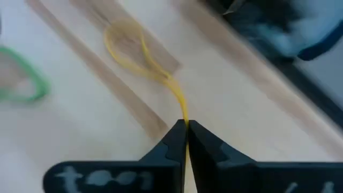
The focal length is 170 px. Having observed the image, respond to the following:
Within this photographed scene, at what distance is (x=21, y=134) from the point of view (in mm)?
118

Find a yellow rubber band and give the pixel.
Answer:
(131,45)

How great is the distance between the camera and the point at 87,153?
4.70 inches

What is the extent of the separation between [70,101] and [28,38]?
0.197ft

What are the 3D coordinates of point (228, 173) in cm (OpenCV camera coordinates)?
(1.6, 2.2, 5.0)

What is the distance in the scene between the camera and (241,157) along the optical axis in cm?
6.1

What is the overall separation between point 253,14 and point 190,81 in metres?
0.072

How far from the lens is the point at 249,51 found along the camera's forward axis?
0.482ft

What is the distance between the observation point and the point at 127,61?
0.135m

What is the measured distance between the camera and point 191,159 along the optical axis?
3.63 inches

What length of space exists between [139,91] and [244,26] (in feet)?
0.338

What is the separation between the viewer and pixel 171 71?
0.137 m

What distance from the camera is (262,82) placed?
0.469 feet

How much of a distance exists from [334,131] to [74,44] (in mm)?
219

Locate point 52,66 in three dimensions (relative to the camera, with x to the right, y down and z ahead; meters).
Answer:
(-0.090, -0.024, 0.128)
